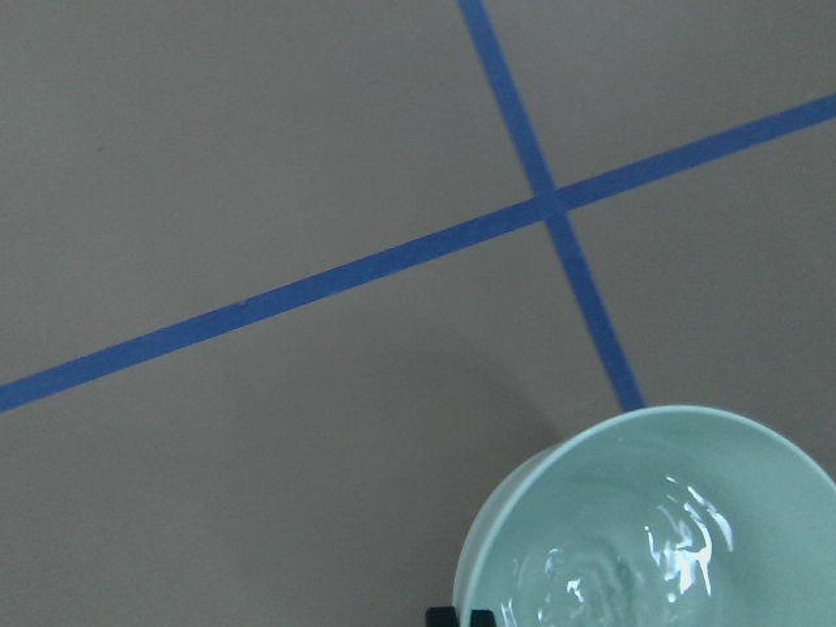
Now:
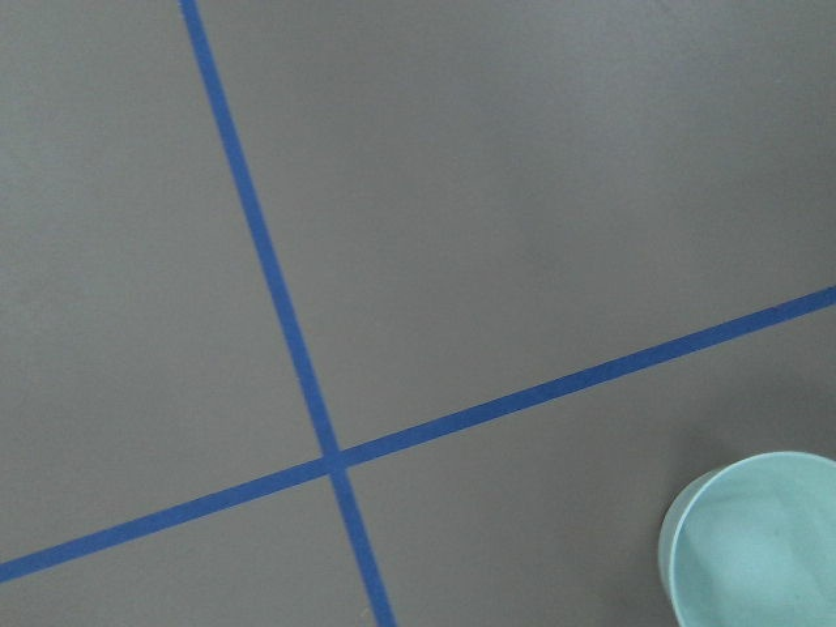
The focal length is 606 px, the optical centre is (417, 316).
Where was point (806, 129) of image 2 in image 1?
[297, 45]
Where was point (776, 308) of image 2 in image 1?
[234, 311]
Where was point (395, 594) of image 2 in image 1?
out of view
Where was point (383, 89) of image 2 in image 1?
out of view
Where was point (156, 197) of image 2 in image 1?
out of view
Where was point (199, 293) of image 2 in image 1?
out of view
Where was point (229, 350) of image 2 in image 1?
out of view
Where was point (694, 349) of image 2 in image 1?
[110, 373]
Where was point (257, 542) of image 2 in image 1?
out of view
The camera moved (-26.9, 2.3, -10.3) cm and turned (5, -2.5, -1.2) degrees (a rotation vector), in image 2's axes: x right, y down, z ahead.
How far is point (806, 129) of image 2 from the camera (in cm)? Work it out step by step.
Match in image 1: (297, 45)
Lens distortion: small
Corrected for the turn = (297, 45) rotated by (-5, 2.5, 1.2) degrees = (333, 106)
Disparity in x = 333 - 806 = -473 px
Pixels from centre = 333 - 417 = -84 px
Depth = (focal length * move right - pixels from centre * move ahead) / disparity = (606 * (-26.9) - (-84) * (-10.3)) / (-473) = (-16301.4 - 865.2) / (-473) = -17166.6 / (-473) = 36.3 cm
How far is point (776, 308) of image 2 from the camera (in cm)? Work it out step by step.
Match in image 1: (234, 311)
Lens distortion: small
Corrected for the turn = (234, 311) rotated by (-5, 2.5, 1.2) degrees = (262, 360)
Disparity in x = 262 - 776 = -514 px
Pixels from centre = 262 - 417 = -155 px
Depth = (focal length * move right - pixels from centre * move ahead) / disparity = (606 * (-26.9) - (-155) * (-10.3)) / (-514) = (-16301.4 - 1596.5) / (-514) = -17897.9 / (-514) = 34.8 cm
